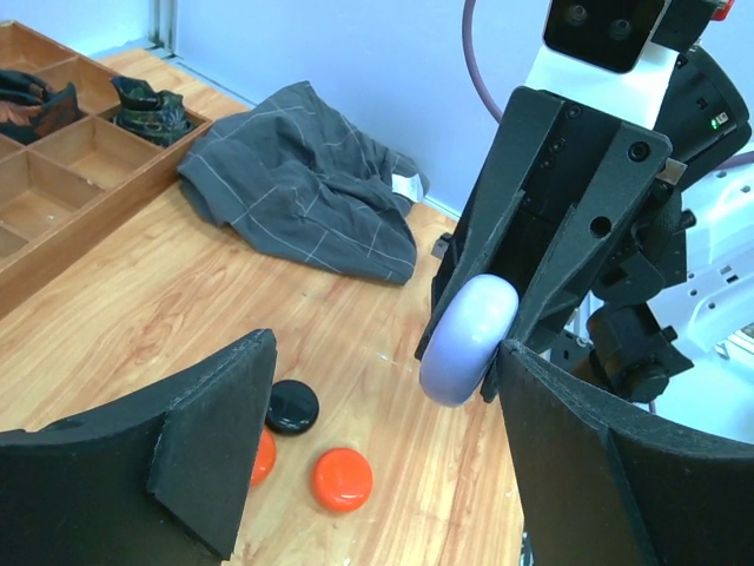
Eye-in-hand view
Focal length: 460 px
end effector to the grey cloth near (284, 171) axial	34.8 cm.
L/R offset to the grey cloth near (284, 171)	Left by 11.9 cm.
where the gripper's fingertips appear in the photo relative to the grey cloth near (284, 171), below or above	Below.
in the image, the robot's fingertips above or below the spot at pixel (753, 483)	Above.
